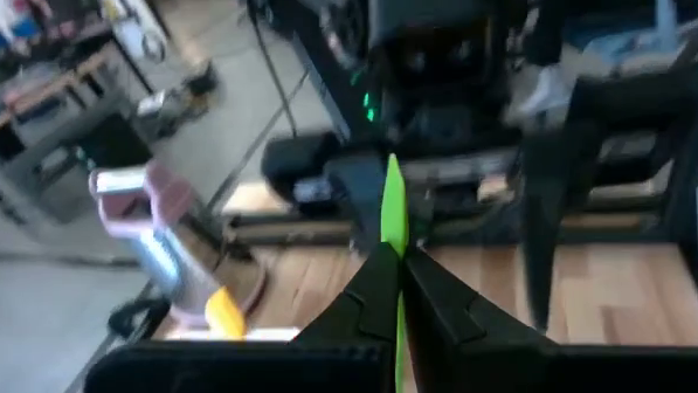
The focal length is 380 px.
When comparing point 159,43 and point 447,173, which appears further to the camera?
point 159,43

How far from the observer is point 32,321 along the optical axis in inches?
83.69

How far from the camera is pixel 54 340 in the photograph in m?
1.939

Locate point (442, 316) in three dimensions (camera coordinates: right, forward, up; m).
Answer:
(0.016, 0.066, -0.021)

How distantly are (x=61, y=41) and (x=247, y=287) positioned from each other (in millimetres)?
2708

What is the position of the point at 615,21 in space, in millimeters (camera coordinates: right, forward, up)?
(874, 1209, 573)

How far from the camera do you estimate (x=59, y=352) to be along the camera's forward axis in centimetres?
186.3

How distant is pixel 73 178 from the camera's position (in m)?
2.996

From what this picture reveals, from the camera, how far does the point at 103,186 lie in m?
0.459

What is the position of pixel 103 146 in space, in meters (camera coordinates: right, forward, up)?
(-1.580, 2.479, 0.319)

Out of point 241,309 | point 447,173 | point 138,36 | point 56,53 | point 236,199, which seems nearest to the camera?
point 447,173

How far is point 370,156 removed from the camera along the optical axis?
194 mm

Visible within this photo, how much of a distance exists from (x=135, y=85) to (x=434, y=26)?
3.238 m

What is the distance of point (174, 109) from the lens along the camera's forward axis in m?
3.004

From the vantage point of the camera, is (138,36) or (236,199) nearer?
(236,199)

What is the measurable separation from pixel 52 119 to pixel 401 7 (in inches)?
125.51

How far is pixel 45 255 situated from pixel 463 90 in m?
3.304

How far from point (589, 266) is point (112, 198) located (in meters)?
0.600

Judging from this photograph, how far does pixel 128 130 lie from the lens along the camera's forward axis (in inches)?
101.16

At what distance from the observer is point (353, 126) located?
0.473 metres

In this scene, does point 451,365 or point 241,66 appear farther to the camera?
point 241,66

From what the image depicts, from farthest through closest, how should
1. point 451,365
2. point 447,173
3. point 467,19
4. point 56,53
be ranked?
point 56,53, point 447,173, point 467,19, point 451,365

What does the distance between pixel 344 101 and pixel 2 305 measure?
9.524 ft
